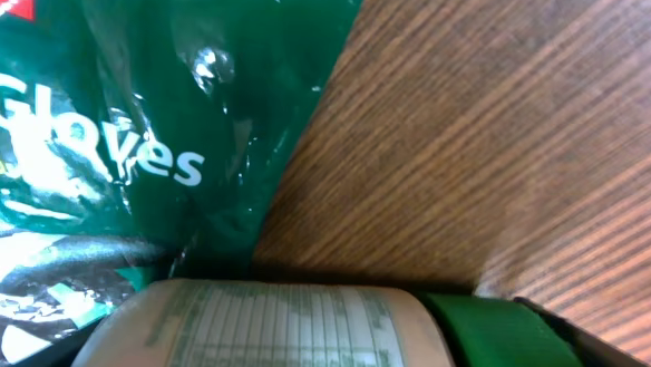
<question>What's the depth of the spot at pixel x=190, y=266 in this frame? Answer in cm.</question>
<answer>8.7 centimeters.</answer>
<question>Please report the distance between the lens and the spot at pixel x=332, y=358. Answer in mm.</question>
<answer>63 millimeters.</answer>
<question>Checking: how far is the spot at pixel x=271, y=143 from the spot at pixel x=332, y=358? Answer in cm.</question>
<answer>4.1 centimeters.</answer>
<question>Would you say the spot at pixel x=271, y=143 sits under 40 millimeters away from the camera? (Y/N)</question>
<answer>N.</answer>
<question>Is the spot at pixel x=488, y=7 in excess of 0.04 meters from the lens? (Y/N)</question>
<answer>Y.</answer>
